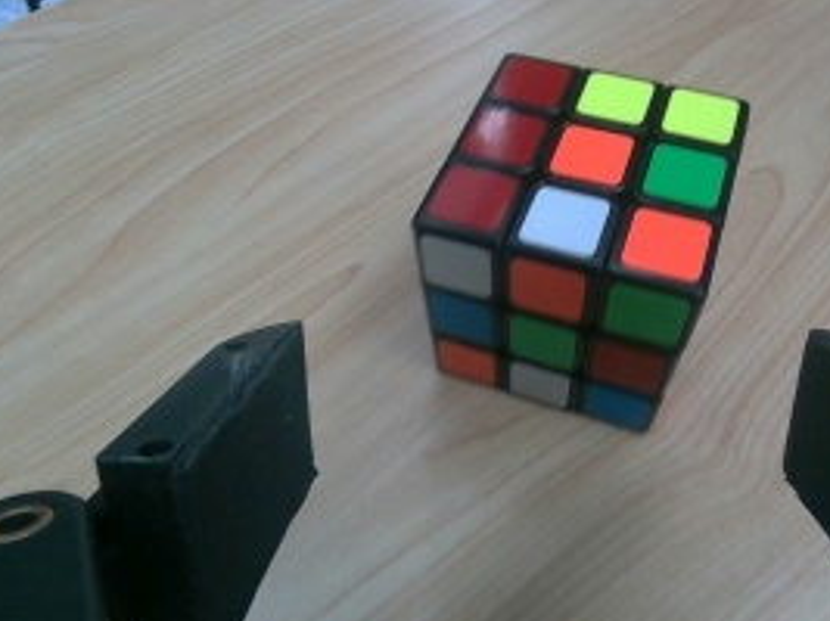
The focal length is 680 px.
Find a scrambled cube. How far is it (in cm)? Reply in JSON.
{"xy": [573, 237], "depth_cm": 12.5}
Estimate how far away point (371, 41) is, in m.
0.248
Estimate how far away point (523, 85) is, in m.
0.147
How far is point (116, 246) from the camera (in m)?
0.199
